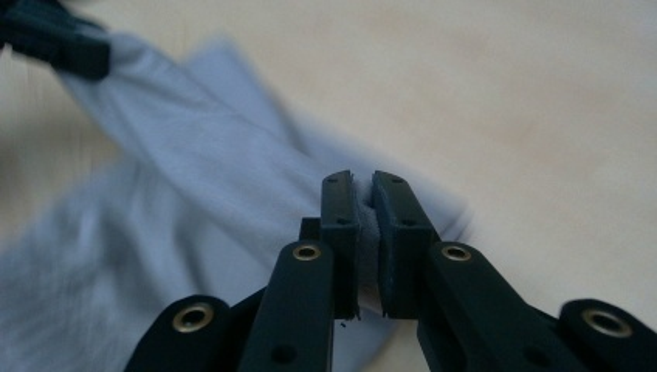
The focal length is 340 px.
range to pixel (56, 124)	10.6 in
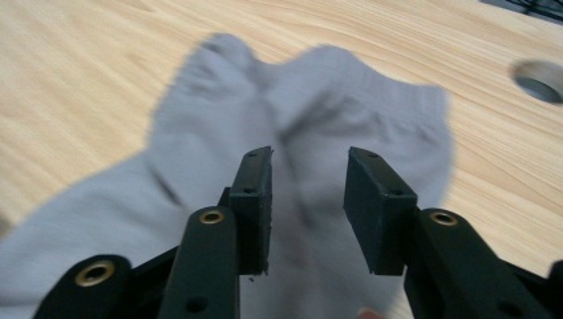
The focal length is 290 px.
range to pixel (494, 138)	7.2 in
